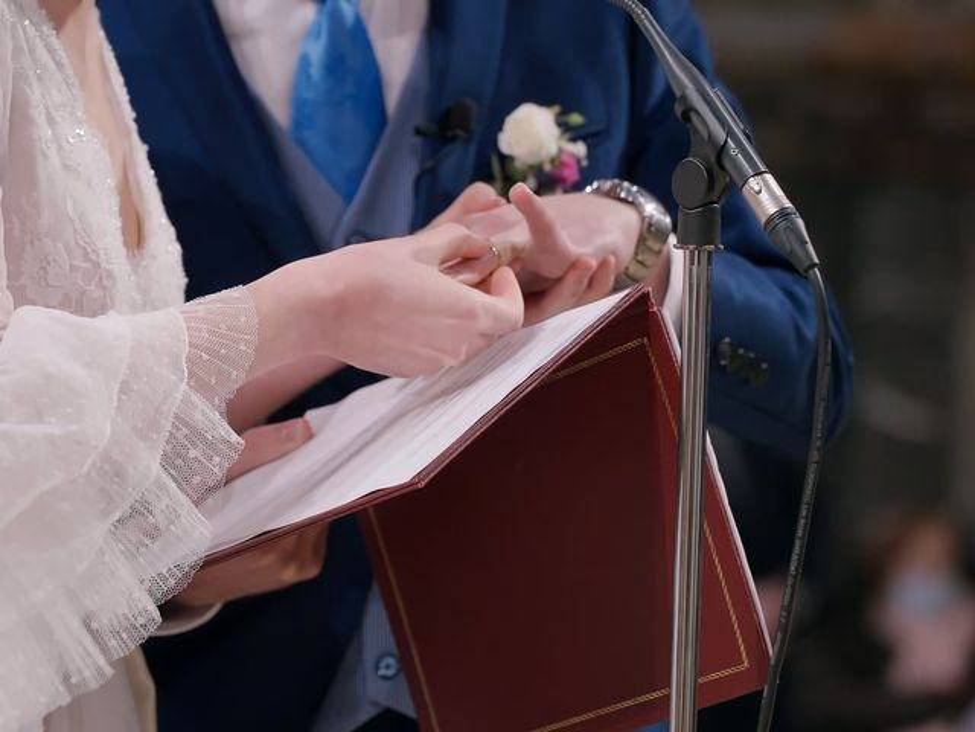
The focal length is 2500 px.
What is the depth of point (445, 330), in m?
1.472
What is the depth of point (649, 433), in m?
1.487
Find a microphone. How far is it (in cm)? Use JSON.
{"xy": [453, 122], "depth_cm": 175.0}
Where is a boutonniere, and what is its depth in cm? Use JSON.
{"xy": [540, 151], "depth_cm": 173.4}
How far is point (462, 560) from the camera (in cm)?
154.5
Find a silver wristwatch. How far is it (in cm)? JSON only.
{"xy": [648, 232], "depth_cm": 168.0}
